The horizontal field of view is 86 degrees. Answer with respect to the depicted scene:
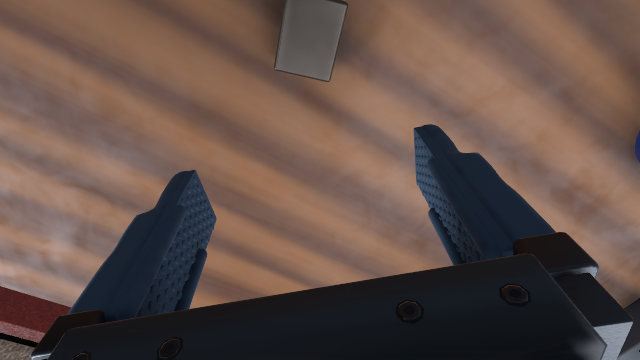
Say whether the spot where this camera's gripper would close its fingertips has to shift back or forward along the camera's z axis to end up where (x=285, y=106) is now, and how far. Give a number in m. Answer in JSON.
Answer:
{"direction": "forward", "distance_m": 0.090}

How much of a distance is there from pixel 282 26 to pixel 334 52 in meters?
0.033

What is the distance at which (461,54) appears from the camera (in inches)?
9.05

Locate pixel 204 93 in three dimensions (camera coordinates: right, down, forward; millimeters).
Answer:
(-80, -60, 237)

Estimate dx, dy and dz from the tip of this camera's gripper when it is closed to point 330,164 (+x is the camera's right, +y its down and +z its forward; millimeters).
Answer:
(13, -10, 114)

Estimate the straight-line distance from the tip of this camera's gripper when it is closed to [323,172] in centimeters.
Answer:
11.8

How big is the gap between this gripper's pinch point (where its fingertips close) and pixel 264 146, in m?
0.113

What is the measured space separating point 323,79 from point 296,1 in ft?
0.146

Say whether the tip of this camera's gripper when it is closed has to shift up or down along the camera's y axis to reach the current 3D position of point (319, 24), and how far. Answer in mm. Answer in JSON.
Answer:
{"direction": "up", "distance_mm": 85}

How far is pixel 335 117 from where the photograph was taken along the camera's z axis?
0.249 meters

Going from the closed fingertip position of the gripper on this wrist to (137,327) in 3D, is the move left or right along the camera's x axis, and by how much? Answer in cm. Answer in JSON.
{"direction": "left", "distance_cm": 3.1}

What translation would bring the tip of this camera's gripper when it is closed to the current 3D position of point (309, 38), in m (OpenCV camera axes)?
(-0.001, -0.079, 0.042)

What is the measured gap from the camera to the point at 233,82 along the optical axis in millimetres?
234

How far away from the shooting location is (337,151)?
0.860 feet

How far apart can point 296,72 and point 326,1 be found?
0.136 feet

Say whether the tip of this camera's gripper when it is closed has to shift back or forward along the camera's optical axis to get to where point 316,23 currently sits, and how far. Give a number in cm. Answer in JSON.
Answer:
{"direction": "forward", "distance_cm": 3.8}

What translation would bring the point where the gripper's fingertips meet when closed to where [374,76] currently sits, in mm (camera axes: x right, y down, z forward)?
(43, -69, 82)

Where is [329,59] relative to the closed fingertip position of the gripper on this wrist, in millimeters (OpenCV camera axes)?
(11, -69, 48)

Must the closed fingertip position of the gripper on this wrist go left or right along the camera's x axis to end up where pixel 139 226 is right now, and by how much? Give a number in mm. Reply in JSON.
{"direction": "left", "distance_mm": 56}

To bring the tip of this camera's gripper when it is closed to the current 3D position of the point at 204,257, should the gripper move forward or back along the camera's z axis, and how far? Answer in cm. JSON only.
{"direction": "back", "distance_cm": 1.8}
